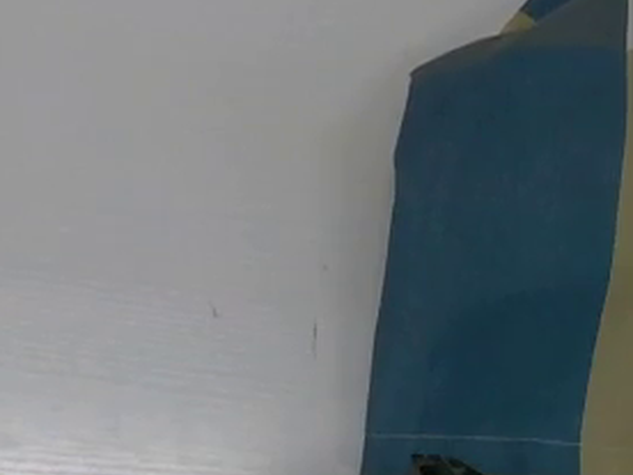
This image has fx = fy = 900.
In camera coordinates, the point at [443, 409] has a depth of 14.6in.
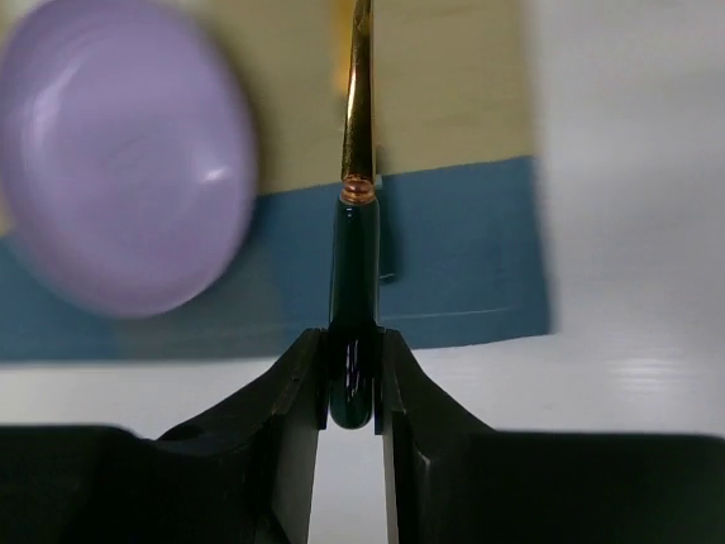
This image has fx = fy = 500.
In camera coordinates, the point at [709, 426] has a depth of 10.8in.
